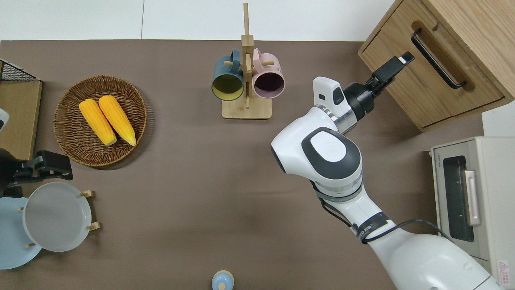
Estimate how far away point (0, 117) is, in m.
0.358
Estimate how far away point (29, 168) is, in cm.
42.9
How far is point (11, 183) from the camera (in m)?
0.427
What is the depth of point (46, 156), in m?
0.437
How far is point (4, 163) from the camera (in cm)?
39.1
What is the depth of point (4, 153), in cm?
39.8
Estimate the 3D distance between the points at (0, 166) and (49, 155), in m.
0.066
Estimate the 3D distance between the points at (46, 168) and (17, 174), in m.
0.038
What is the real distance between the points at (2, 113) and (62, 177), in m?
0.171
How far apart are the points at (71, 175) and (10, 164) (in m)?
0.117
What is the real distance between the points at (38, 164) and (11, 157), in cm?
3.3
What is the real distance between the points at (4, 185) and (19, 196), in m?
0.132
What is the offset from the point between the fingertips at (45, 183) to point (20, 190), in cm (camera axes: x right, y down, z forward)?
-4.1, 1.2, -0.6
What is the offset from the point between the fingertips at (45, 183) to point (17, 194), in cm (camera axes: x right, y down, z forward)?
-3.6, 1.8, -1.8
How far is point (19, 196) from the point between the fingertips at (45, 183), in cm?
4.4
